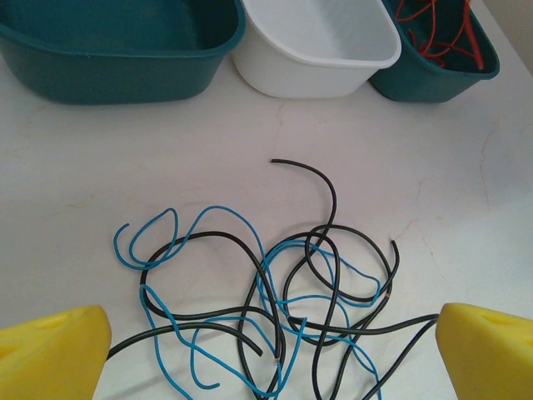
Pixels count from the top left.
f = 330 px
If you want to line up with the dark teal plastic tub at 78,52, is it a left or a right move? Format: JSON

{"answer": "left"}

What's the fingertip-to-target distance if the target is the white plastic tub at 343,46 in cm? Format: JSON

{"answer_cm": 35.2}

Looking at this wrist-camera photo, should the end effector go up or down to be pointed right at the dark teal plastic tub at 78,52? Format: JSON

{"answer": "up"}

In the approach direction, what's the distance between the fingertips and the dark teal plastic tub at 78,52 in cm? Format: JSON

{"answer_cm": 12.3}

